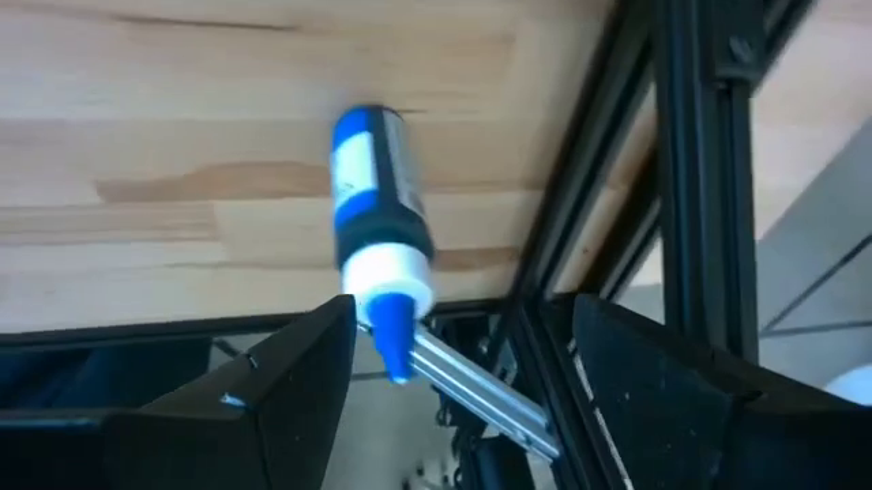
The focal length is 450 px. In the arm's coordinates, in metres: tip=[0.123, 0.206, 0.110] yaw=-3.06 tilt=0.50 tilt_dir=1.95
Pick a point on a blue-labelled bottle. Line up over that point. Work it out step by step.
Blue-labelled bottle: pixel (379, 225)
Where the gripper would land: (413, 77)
Offset right in the picture ≈ -0.021 m
Offset up in the picture ≈ -0.008 m
Picture right, in the arm's axes = (cos(yaw), sin(yaw)) = (cos(-3.06), sin(-3.06)) = (-0.997, -0.082)
Picture up, in the arm's axes = (-sin(yaw), cos(yaw)) = (0.082, -0.997)
Move = offset right × picture right + offset up × picture up = -0.021 × (-0.997, -0.082) + (-0.008) × (0.082, -0.997) = (0.020, 0.010) m
Target = tip + move = (0.123, 0.206) + (0.020, 0.010) = (0.143, 0.216) m
Length of the move = √(0.020² + 0.010²) = 0.022 m
Lined up before moving (within 0.02 m)? 0.022 ≥ 0.02, so no
